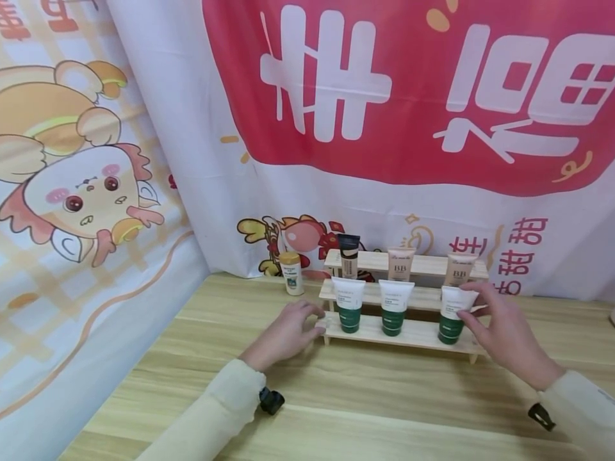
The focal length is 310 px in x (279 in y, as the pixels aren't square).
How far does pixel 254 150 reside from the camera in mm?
573

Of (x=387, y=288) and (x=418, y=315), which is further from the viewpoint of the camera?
(x=418, y=315)

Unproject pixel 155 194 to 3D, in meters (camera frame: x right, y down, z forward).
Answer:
(-0.283, -0.075, 0.624)

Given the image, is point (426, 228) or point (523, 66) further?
point (426, 228)

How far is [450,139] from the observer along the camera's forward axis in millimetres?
465

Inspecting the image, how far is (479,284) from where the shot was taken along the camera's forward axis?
39.7 centimetres

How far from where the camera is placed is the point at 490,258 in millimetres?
590

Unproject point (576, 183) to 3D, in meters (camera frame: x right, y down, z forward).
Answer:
(0.445, -0.088, 0.458)

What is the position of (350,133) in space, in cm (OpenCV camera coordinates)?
(6.9, -17.2, 48.8)

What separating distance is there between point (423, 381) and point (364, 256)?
254mm

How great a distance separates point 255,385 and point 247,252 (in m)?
0.36

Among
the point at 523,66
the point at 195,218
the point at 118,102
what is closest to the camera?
the point at 523,66

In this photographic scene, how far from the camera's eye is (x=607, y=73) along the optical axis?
351mm

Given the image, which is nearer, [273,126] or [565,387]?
[565,387]

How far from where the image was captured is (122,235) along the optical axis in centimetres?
55.6

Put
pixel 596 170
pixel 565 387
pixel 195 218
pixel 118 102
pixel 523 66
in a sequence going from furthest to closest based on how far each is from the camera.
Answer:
pixel 195 218
pixel 118 102
pixel 596 170
pixel 523 66
pixel 565 387

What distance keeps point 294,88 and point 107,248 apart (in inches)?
16.10

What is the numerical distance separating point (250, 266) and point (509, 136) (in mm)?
599

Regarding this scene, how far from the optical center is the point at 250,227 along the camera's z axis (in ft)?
2.34

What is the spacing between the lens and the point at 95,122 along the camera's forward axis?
1.642 ft

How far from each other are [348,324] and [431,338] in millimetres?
149

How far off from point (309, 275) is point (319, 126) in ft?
1.19

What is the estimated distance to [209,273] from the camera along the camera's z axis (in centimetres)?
78.0
